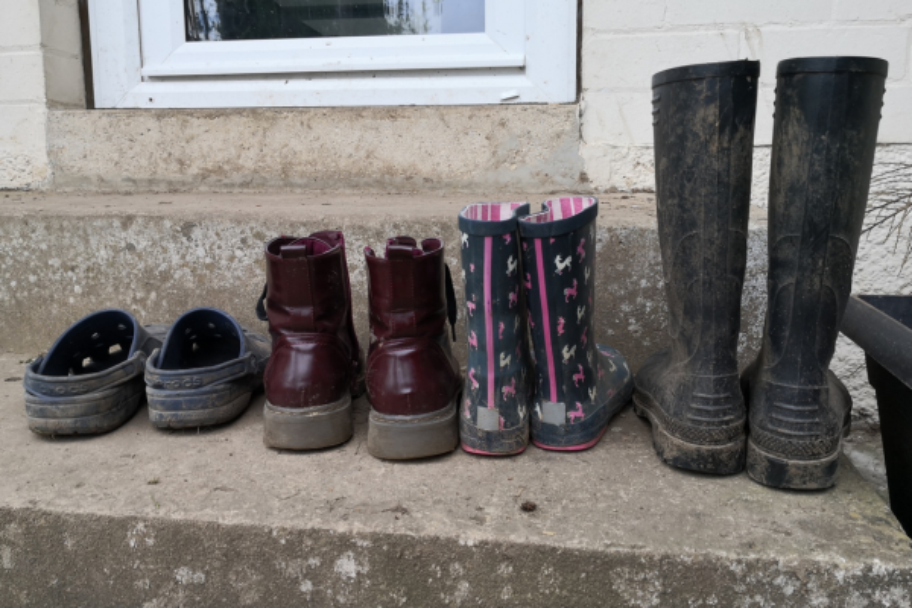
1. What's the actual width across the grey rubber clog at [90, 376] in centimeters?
10.4 cm
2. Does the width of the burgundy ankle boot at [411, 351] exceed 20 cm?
no
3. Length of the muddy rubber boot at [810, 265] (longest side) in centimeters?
34.9 cm
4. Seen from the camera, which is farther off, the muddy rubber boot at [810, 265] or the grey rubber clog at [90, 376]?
the grey rubber clog
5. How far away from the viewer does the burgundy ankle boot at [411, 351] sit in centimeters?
84.6 cm
